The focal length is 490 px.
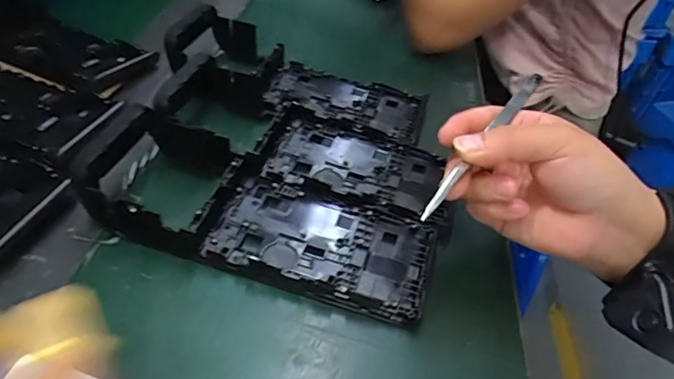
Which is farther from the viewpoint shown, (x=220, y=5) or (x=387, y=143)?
(x=220, y=5)

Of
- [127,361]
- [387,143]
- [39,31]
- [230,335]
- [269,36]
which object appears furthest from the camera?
[269,36]

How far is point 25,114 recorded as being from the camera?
0.36m

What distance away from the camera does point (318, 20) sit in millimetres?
561

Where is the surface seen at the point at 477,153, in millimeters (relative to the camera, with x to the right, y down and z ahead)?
(74, -19, 258)

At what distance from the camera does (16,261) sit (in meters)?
0.28

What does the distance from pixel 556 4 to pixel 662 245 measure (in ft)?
1.32

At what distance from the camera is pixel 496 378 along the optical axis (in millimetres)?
266

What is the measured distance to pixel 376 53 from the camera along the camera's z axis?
0.53 metres

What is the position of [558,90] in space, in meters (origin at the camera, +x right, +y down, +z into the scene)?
(0.289, -0.129, 0.638)

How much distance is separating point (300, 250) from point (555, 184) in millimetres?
152

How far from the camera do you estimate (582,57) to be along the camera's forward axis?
2.002 feet

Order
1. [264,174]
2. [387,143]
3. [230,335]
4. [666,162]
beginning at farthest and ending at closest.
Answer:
[666,162] → [387,143] → [264,174] → [230,335]

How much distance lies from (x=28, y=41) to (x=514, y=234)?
1.433 ft

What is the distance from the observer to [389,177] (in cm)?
36.0

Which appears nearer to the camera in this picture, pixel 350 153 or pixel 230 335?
pixel 230 335

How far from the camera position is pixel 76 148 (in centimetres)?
33.0

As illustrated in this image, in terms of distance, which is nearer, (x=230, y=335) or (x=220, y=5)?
(x=230, y=335)

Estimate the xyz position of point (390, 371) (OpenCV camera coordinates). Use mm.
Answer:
(29, 97, 262)

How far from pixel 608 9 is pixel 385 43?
0.26 meters

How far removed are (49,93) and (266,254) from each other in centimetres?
22.2

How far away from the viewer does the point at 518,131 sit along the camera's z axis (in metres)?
0.26

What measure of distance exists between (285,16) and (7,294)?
40.4 centimetres
